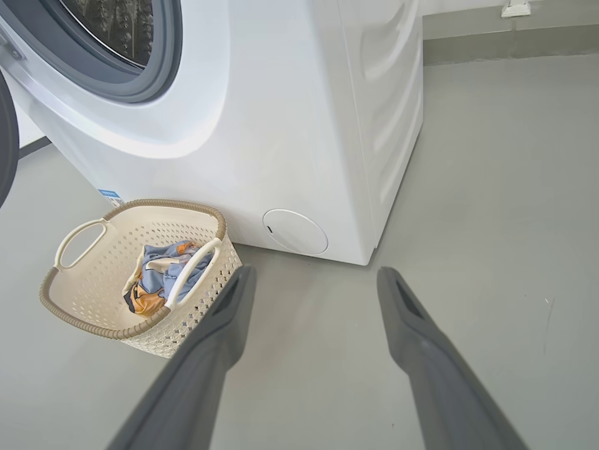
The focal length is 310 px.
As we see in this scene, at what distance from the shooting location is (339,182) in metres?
0.346

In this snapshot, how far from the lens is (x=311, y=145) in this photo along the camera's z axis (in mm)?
323

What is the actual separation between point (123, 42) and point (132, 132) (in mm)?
134

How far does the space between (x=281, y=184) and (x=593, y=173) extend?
51.0cm

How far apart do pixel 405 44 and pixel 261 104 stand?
286 mm

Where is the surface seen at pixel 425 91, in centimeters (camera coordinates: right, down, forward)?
(33.3, -35.1, 80.2)

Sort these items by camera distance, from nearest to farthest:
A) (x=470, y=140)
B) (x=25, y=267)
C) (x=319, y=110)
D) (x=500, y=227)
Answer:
(x=319, y=110) < (x=500, y=227) < (x=470, y=140) < (x=25, y=267)

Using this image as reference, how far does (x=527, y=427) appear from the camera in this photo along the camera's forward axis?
29.4cm

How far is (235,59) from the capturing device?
0.928 ft

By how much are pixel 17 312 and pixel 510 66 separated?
1.323m

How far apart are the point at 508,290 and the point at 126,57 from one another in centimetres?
63.5

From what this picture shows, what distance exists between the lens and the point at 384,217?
0.485 m

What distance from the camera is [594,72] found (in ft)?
2.172

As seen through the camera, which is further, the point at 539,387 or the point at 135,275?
the point at 135,275

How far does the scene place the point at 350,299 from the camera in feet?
1.491

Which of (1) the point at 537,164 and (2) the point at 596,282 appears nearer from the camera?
(2) the point at 596,282

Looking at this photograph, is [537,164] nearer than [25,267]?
Yes

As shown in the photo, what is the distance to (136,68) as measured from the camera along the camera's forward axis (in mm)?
447

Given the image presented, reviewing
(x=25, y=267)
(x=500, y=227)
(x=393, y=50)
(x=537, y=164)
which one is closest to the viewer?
(x=393, y=50)

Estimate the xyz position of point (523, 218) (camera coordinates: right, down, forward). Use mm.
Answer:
(344, -10, 460)

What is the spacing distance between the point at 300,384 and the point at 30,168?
1.532m

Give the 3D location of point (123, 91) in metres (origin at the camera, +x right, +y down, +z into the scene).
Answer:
(-0.234, -0.177, 0.411)

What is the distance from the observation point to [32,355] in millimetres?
564
